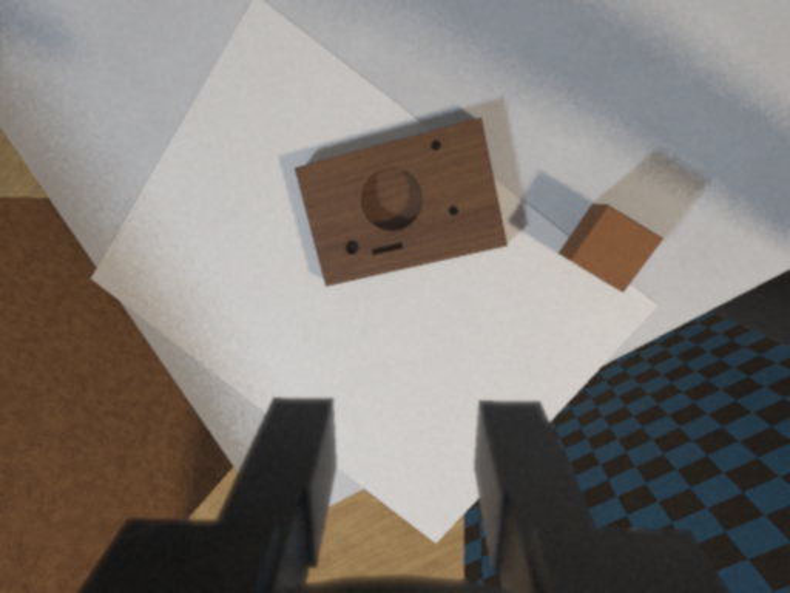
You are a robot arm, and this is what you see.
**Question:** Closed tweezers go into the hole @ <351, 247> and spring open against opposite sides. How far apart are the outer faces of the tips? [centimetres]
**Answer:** 1

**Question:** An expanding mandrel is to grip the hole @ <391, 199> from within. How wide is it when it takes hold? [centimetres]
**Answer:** 4

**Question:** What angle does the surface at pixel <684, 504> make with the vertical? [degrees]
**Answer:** 0

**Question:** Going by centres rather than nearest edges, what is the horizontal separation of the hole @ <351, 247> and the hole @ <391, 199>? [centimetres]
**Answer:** 4

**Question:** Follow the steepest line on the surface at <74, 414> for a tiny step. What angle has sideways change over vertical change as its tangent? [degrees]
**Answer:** 0

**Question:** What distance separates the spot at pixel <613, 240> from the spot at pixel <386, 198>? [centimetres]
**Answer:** 16

